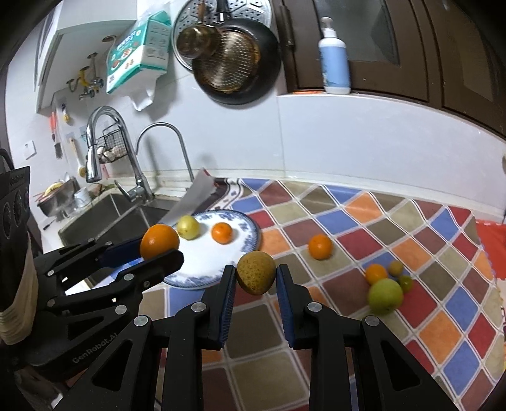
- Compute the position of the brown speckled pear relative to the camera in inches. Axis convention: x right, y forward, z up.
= 0.0, 4.3, -1.3
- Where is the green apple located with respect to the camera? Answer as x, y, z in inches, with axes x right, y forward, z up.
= 6.1, 7.2, -3.7
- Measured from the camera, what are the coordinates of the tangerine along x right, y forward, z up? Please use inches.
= 3.9, 11.3, -1.8
